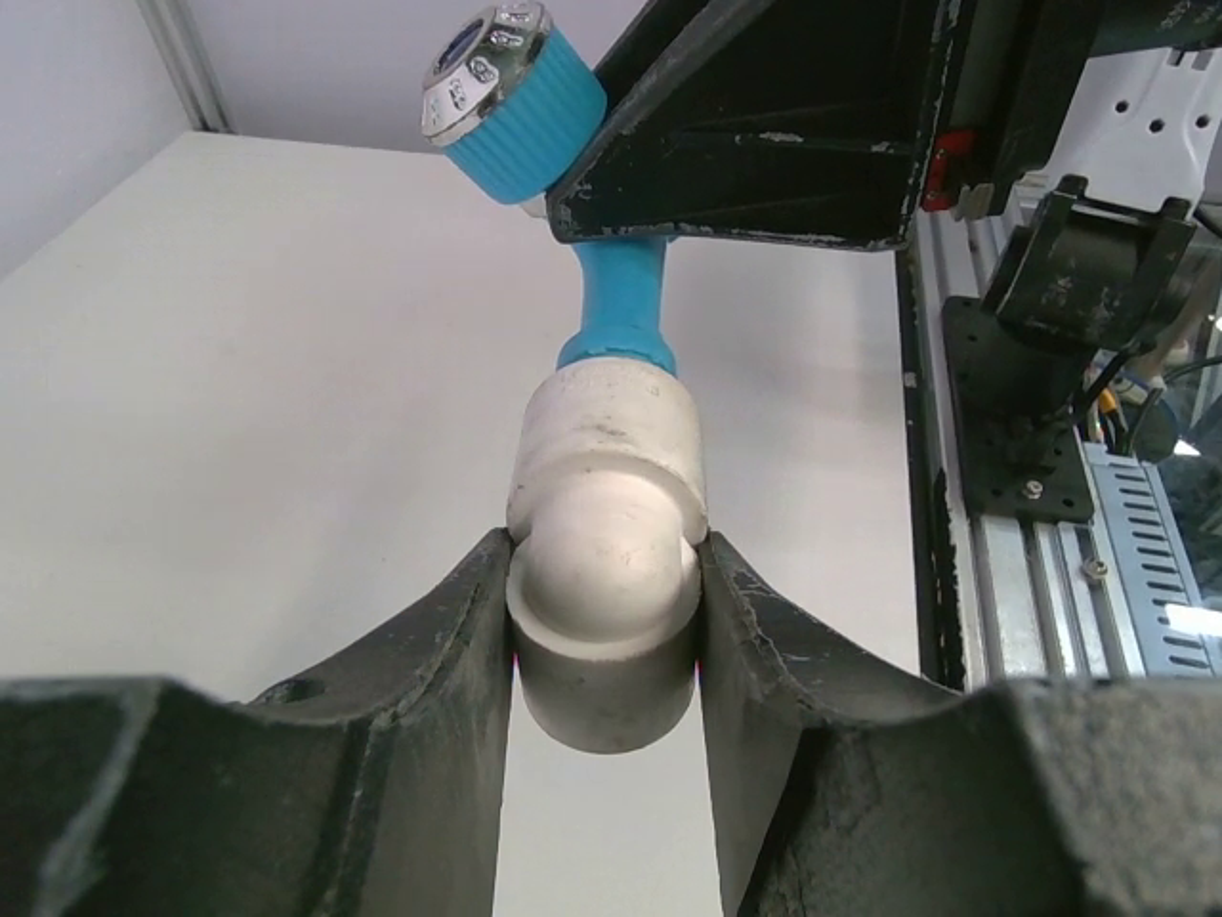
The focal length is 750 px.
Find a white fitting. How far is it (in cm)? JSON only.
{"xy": [608, 516], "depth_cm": 11.9}
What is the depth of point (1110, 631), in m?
0.384
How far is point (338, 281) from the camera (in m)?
0.582
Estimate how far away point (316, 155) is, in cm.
71.3
